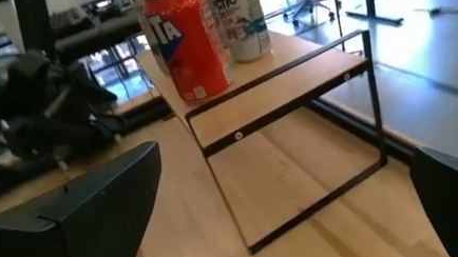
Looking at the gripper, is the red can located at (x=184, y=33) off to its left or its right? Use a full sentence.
Aligning the TCP with the red can located at (x=184, y=33) requires a shift to the left.
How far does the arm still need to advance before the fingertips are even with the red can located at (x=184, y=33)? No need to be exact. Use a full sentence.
To be level with the red can located at (x=184, y=33), the gripper must still advance 9 in.
